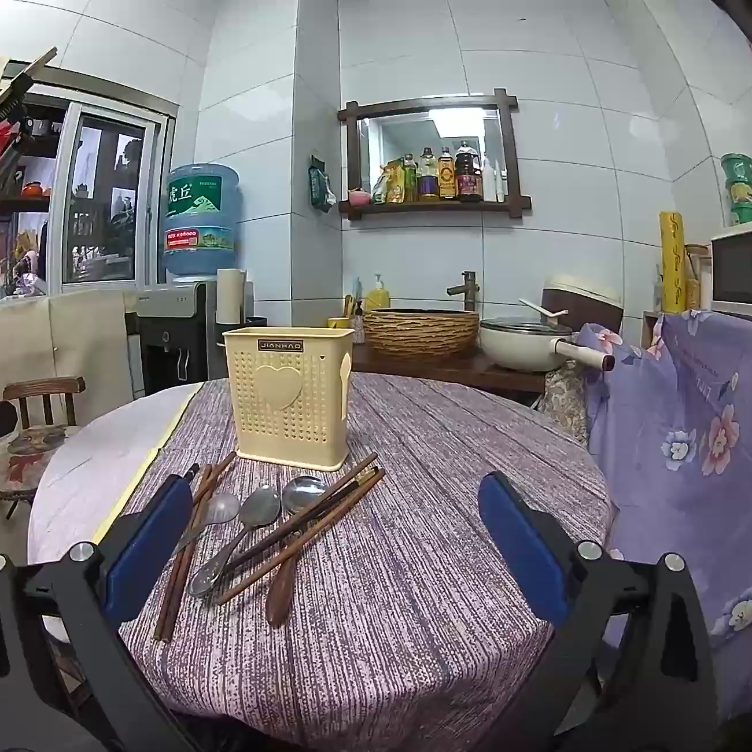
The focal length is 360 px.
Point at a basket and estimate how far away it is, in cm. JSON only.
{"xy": [288, 374], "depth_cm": 37.8}
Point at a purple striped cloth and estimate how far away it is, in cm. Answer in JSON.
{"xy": [410, 636], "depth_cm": 17.0}
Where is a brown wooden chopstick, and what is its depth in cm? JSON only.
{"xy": [368, 484], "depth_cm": 35.1}
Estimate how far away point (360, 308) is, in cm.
136.1
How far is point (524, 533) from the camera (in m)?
0.075
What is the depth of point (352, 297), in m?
1.425
